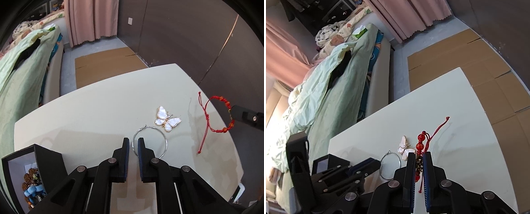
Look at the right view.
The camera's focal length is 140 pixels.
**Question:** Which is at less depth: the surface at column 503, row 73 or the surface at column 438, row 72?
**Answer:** the surface at column 503, row 73

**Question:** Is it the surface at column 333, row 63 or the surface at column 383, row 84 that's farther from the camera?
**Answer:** the surface at column 383, row 84

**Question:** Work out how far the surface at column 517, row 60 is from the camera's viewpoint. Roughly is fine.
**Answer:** 49 centimetres

